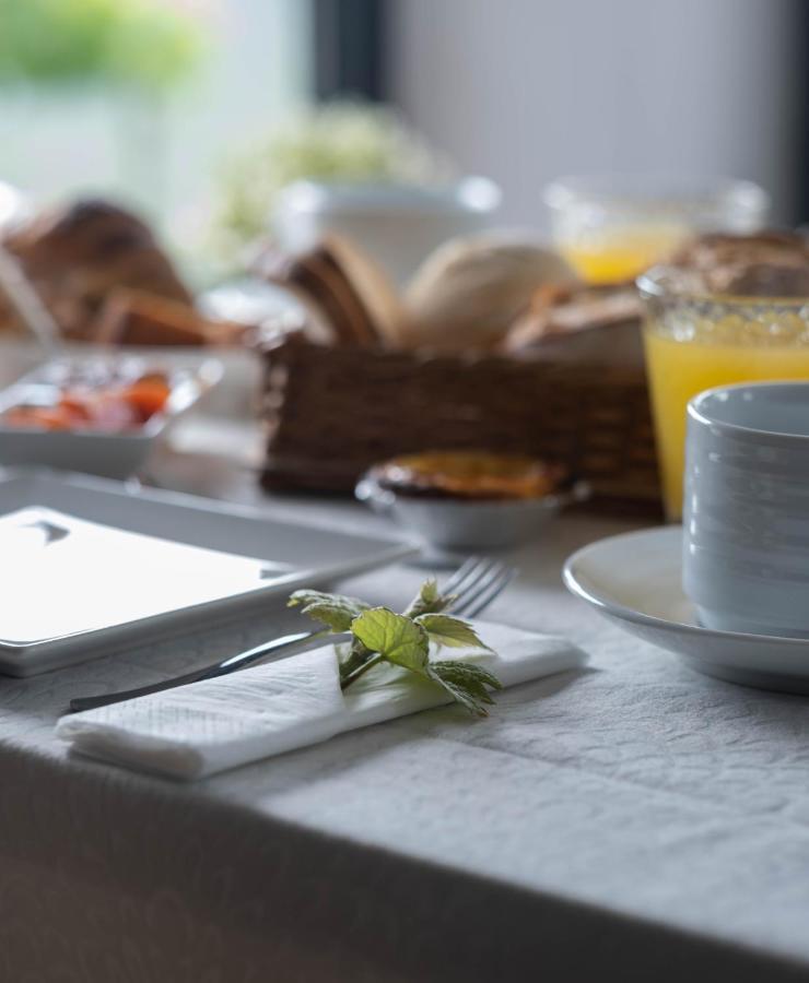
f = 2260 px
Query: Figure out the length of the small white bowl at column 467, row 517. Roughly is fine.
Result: 102 mm.
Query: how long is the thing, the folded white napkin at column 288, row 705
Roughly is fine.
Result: 180 mm.
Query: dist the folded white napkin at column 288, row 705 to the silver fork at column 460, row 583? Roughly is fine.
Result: 171 mm.
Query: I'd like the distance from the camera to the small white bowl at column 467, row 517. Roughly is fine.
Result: 1013 mm.
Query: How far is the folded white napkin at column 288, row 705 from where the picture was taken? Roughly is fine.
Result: 781 mm.
